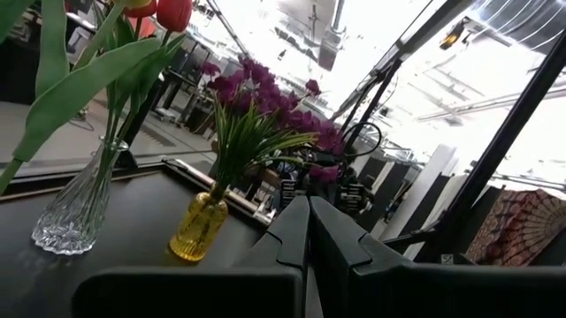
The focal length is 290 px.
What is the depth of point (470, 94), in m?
3.817
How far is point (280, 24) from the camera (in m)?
5.003
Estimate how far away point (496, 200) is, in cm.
296.2
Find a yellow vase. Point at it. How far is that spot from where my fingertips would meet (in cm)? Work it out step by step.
Where the fingertips would meet: pixel (311, 211), depth ≈ 11.0 cm
Yellow vase: pixel (199, 226), depth ≈ 44.7 cm
Ahead = object depth − fingertip depth = 44.7 − 11.0 = 33.7 cm
Right of the fingertips ≈ -14.3 cm
Down from the fingertips ≈ 8.3 cm
Straight-line distance = √(ahead² + right² + down²) = √(33.7² + (-14.3)² + 8.3²) = 37.5 cm
